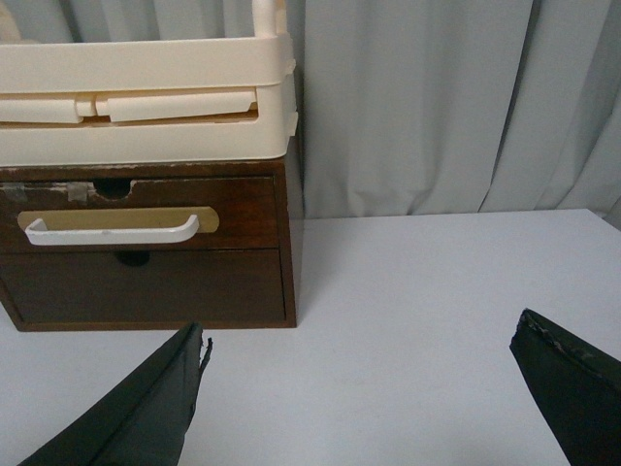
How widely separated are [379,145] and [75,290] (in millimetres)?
490

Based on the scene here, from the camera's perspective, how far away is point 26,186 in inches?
14.94

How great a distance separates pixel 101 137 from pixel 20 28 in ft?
1.086

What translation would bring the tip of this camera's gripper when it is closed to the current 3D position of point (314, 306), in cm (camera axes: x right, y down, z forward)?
(-0.3, 6.9, 41.8)

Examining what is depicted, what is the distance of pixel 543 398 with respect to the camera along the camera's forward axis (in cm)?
8.9

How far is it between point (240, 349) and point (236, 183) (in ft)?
0.662

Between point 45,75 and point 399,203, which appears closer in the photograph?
point 45,75

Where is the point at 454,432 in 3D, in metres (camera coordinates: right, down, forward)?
(0.134, 0.182, 0.359)

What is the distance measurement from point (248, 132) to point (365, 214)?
40.4 centimetres

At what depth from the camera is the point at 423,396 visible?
1.292 feet

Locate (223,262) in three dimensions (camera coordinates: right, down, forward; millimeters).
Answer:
(-95, 27, 420)

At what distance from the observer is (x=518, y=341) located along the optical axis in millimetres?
99

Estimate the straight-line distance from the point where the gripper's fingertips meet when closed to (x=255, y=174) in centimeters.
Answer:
28.7

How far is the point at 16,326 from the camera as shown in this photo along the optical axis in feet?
1.584

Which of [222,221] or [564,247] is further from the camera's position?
[564,247]

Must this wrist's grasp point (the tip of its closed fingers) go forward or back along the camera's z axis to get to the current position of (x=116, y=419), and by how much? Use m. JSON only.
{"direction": "back", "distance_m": 0.034}

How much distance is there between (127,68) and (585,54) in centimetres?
62.7

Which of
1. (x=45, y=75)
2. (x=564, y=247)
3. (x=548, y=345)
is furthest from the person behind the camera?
(x=564, y=247)

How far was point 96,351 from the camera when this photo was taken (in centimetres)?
45.5

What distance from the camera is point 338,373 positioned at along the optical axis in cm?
42.2

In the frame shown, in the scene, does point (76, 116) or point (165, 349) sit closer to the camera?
point (165, 349)

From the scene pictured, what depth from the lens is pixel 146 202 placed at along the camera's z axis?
1.259 ft

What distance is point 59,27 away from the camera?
1.811 feet

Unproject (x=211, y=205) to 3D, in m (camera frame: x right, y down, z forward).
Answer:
(-0.100, -0.032, 0.384)

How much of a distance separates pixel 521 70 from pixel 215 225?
0.527m

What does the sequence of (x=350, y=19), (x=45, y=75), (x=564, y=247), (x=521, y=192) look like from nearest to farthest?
1. (x=45, y=75)
2. (x=350, y=19)
3. (x=564, y=247)
4. (x=521, y=192)

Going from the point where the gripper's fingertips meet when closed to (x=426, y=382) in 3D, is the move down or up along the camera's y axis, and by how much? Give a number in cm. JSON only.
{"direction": "down", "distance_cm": 13.1}
